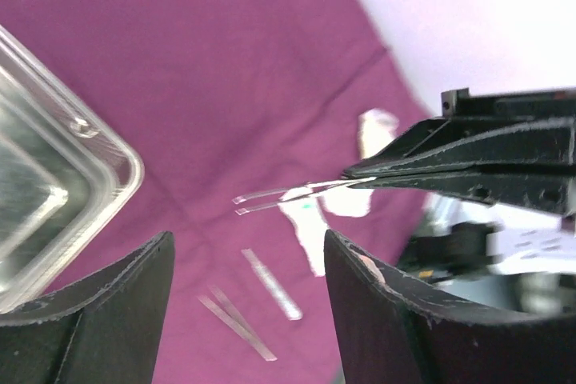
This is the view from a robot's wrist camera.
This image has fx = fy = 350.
Operator: Teleop check — nudging the hand 10 cm forward, would it still be short of the tweezers at pixel (228, 315)? Reply YES or NO.
Robot: NO
Operator: How far laterally do the gripper fingers have to travel to be aligned with the tweezers at pixel (228, 315)? (in cm) Leave out the unit. Positive means right.
Robot: -2.6
